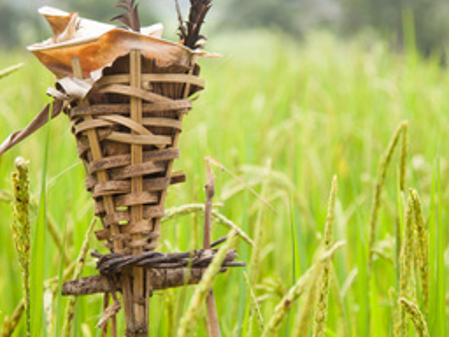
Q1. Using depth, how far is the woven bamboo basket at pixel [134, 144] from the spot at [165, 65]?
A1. The segment joining the woven bamboo basket at pixel [134, 144] and the spot at [165, 65] has a length of 3.7in.

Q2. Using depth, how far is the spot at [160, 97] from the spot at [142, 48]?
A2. The segment joining the spot at [160, 97] and the spot at [142, 48] has a length of 2.3in.

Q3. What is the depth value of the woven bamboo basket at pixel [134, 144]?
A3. The camera is separated from the woven bamboo basket at pixel [134, 144] by 46.8in.

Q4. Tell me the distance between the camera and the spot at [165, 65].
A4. The range from the camera to the spot at [165, 65] is 47.3in.

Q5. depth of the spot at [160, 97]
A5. The camera is separated from the spot at [160, 97] by 46.9in.

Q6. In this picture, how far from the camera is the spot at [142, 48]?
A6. Along the camera's viewing axis, the spot at [142, 48] is 46.3in out.

